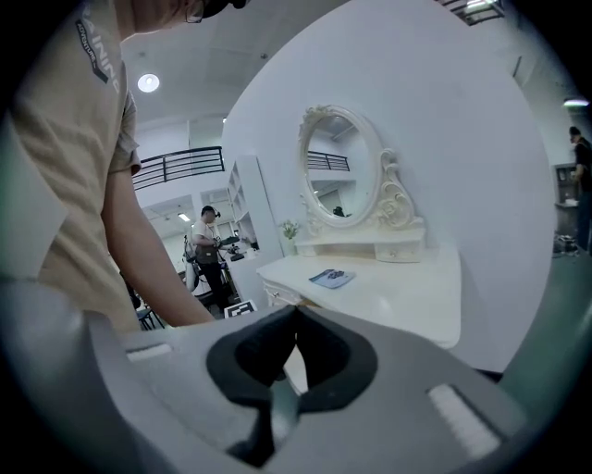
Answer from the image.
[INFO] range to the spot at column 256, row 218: 1.525 metres
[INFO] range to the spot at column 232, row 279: 1.479 metres
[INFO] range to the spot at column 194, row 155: 3.176 metres
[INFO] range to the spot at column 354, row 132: 0.562 metres
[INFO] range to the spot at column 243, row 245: 2.134 metres
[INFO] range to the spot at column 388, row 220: 0.545 metres
